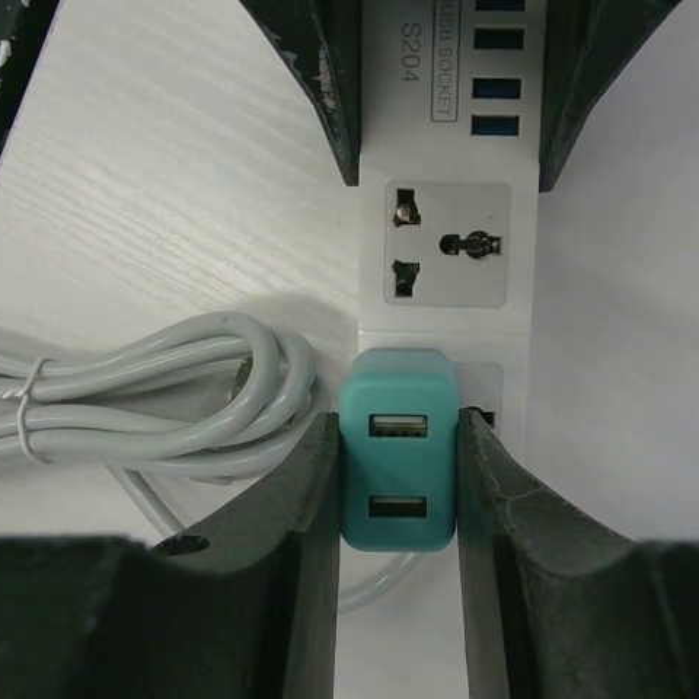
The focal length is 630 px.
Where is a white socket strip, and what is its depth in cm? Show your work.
Pixel: (450, 127)
Opposite edges: (361, 221), (535, 228)
Span in pixels = √((535 − 361)² + (228 − 221)²) = 174 px
Actual span ≈ 4.7 cm
Distance = focal length × actual span / span in pixels = 630 × 4.7 / 174 = 17.0 cm
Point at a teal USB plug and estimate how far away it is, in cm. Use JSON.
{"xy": [399, 392], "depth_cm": 13.2}
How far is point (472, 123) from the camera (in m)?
0.165
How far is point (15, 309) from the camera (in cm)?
20.9
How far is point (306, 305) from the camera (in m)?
0.206
